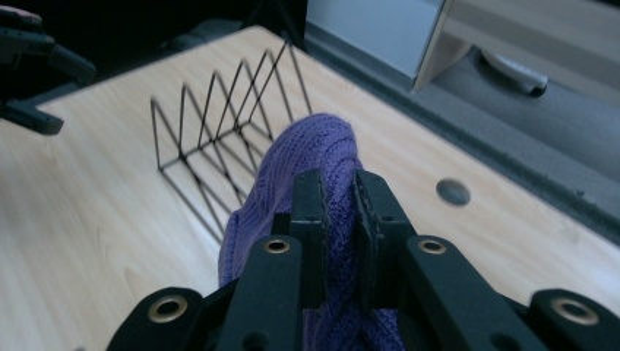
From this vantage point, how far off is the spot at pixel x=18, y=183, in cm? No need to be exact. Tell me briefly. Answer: Along the camera's viewing axis, the spot at pixel x=18, y=183 is 41 cm out.
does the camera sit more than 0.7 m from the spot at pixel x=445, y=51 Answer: Yes.
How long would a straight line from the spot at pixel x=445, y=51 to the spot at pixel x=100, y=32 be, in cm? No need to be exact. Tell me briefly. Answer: Going straight from the spot at pixel x=445, y=51 to the spot at pixel x=100, y=32 covers 153 cm.
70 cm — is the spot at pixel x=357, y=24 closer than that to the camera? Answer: No.
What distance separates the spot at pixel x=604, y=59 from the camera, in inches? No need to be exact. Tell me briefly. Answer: Along the camera's viewing axis, the spot at pixel x=604, y=59 is 40 in out.
